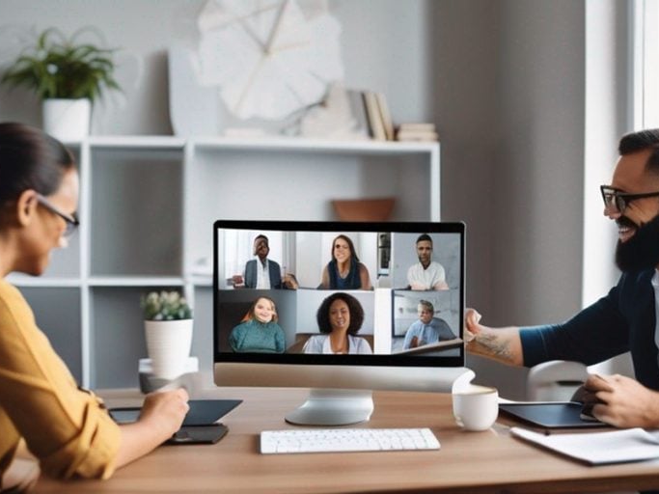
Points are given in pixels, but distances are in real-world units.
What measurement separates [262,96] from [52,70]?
2.62 ft

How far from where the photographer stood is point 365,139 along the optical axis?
3.58 meters

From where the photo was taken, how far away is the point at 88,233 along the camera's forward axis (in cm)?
338

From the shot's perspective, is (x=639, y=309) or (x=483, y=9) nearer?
(x=639, y=309)

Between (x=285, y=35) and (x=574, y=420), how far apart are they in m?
2.26

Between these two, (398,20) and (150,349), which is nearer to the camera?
(150,349)

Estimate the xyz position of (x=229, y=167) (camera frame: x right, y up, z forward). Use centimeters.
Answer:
(-40, 32, 370)

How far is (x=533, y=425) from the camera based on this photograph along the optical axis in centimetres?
186

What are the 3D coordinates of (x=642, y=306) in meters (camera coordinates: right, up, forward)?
(0.75, -0.14, 2.21)

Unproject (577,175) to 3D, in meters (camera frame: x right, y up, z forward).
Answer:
(0.84, 0.24, 3.14)

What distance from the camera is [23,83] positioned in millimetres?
3587

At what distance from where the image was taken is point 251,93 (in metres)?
3.66

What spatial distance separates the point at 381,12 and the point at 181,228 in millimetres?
1203

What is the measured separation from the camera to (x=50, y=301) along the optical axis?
139 inches

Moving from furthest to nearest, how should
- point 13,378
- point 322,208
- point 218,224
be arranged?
point 322,208
point 218,224
point 13,378

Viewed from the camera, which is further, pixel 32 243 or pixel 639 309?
pixel 639 309

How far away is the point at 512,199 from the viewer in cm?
369

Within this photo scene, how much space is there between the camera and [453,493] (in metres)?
1.45

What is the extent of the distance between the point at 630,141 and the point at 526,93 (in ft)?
4.66

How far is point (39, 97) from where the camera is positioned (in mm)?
3523

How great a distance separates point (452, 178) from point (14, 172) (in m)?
2.53

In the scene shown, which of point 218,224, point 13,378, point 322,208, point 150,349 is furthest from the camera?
point 322,208

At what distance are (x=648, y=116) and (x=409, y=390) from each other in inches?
64.4
